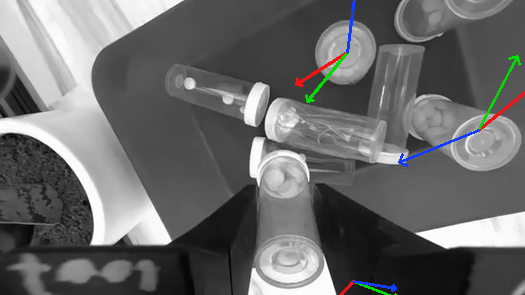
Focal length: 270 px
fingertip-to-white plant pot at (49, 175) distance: 13.5 centimetres
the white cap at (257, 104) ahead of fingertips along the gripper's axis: 5.5 centimetres
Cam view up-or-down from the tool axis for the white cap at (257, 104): Up
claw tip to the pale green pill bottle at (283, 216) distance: 2.2 centimetres
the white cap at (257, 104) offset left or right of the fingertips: 1.5 centimetres to the left
